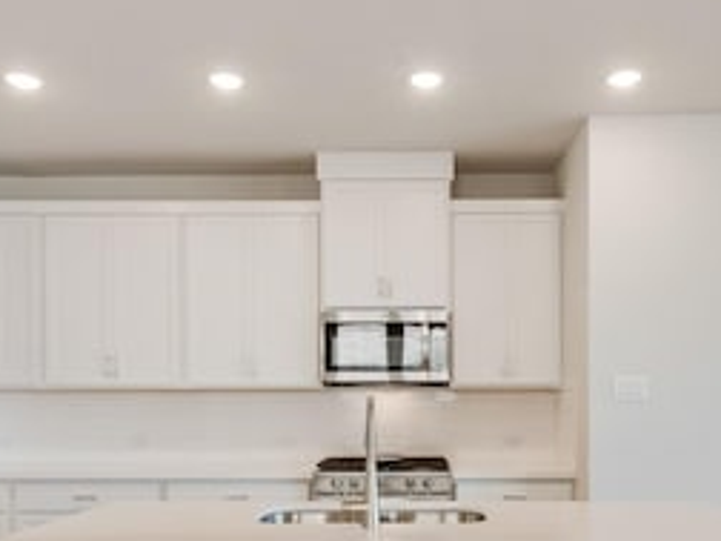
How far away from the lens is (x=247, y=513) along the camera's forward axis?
263cm

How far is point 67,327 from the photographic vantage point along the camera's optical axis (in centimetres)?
501

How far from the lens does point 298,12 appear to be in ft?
10.4

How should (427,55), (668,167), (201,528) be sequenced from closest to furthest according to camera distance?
1. (201,528)
2. (427,55)
3. (668,167)

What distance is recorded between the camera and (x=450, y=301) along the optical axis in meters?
4.80

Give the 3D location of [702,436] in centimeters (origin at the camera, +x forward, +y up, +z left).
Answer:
(398, -79, -163)

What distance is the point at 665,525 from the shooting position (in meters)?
2.29

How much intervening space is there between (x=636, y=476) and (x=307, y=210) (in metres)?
2.30

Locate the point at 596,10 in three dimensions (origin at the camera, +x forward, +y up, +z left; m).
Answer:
(3.11, 0.87, -0.82)

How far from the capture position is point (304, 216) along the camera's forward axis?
5.01 meters

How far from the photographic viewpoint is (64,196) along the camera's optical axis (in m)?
5.56

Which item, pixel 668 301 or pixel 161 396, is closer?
pixel 668 301

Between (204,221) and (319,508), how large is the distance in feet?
8.58

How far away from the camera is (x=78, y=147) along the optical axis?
16.3 ft

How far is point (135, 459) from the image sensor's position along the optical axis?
512cm

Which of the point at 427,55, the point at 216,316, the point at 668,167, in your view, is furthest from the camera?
the point at 216,316

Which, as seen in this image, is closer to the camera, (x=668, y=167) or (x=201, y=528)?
(x=201, y=528)

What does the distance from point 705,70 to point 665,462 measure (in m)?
1.74

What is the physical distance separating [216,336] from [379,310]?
3.10 feet

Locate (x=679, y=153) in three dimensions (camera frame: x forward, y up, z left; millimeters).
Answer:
(4193, 541, -1526)

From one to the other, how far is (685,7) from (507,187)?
2247 millimetres

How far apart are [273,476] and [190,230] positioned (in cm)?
148
